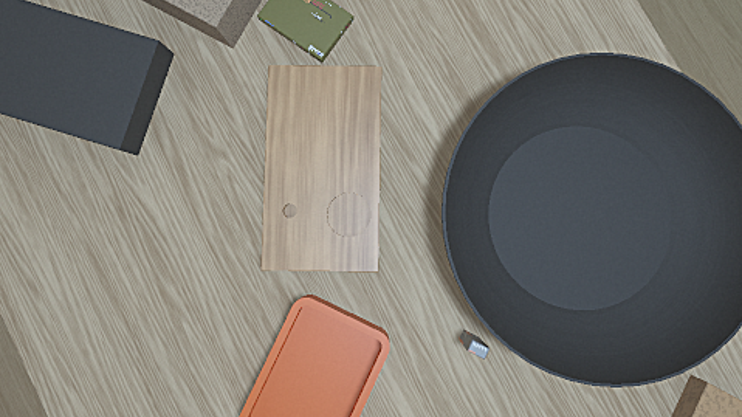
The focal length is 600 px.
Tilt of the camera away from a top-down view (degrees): 2
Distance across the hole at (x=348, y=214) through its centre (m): 0.04
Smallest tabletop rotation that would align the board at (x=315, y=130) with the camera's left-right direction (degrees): 89
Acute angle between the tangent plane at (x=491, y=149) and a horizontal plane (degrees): 37
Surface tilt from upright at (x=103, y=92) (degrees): 90
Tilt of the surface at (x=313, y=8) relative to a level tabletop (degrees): 0
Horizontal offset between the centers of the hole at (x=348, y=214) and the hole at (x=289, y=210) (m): 0.05
